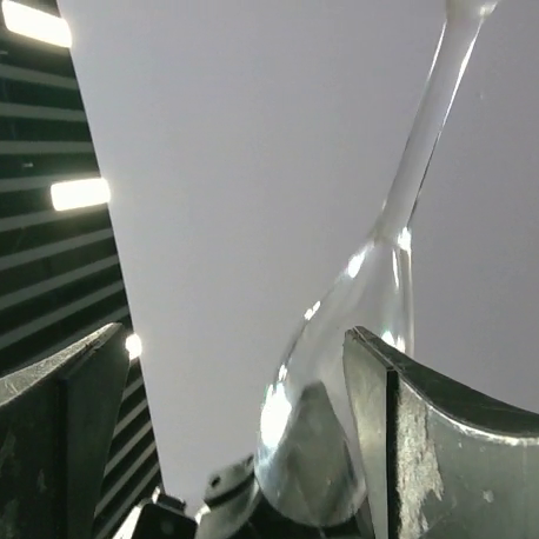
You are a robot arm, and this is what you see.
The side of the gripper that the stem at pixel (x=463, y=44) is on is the right.
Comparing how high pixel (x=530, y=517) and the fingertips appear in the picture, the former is lower.
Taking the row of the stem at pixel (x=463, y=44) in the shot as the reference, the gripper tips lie below it.
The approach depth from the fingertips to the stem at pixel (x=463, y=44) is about 35.5 centimetres.
